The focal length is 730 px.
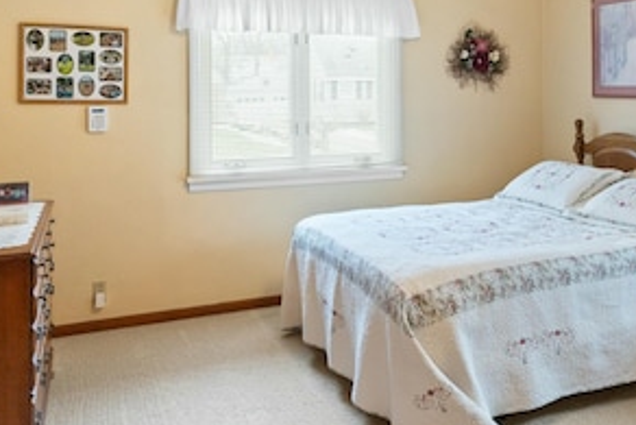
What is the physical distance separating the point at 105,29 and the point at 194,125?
0.73 m

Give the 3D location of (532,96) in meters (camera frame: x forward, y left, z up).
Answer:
(5.43, -1.65, 0.89)

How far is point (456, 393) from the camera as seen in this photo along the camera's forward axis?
110 inches

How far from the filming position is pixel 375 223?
3959 mm

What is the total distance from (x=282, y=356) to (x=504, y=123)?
2530 mm

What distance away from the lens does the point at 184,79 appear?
4.56m

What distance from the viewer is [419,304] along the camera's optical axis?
289cm

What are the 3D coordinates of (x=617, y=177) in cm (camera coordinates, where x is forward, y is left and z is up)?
(422, -181, 21)

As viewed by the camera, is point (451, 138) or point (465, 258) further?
point (451, 138)

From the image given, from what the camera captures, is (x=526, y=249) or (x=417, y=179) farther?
(x=417, y=179)

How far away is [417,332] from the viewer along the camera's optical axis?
2.87 meters

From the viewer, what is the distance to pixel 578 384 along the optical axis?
312 centimetres

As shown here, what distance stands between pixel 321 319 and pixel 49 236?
135 cm

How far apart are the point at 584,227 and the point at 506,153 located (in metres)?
1.79

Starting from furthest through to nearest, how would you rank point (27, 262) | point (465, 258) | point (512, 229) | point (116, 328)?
point (116, 328) > point (512, 229) > point (465, 258) > point (27, 262)

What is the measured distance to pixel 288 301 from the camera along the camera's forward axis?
14.0 ft

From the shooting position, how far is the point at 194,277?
4.71 m

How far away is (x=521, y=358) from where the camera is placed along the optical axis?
9.83 feet

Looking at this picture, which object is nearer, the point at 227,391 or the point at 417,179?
the point at 227,391

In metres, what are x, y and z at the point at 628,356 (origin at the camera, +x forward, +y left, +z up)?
(3.21, -1.41, -0.66)

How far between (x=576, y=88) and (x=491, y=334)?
278 centimetres

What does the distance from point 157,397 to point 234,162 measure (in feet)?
5.53

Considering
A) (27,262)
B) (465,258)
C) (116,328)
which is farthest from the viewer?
(116,328)
